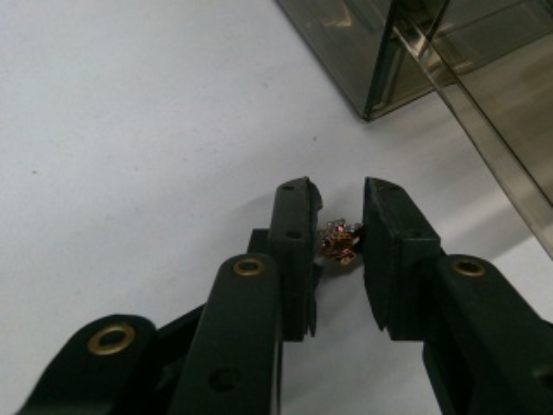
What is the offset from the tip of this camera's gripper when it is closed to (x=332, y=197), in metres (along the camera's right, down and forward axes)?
(-0.003, -0.011, 0.004)

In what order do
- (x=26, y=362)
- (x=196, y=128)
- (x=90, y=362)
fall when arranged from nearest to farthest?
(x=90, y=362), (x=26, y=362), (x=196, y=128)

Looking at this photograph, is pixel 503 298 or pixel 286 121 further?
pixel 286 121

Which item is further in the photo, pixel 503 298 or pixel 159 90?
pixel 159 90

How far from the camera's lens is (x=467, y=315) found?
0.056m

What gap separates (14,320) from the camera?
0.111 m

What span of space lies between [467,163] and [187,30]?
0.113 meters

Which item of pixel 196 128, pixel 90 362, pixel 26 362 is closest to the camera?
pixel 90 362

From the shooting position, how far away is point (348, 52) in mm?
110

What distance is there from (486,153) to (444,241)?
0.117ft

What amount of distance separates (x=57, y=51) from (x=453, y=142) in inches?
5.77

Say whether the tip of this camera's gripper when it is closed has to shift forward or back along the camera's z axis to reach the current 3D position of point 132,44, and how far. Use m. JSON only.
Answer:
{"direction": "forward", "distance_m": 0.033}

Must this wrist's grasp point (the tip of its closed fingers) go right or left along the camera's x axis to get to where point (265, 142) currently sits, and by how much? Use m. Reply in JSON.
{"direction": "left", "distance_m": 0.024}

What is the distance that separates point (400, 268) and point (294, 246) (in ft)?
0.073

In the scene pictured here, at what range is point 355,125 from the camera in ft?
0.411

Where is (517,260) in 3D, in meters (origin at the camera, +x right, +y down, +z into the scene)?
(0.072, 0.016, 0.105)

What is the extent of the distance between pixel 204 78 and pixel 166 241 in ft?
0.198

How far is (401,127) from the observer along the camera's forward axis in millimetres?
124

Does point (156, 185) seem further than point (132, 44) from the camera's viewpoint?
No

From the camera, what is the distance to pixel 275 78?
0.135 metres

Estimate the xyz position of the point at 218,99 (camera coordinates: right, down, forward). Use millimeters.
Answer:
(-20, -38, 133)

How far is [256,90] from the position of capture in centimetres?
13.3

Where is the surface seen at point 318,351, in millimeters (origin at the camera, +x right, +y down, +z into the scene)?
(12, 39, 100)

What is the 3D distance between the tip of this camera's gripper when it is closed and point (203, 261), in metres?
0.042

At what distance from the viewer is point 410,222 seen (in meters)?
0.080

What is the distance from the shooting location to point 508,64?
71mm

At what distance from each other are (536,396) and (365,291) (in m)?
0.062
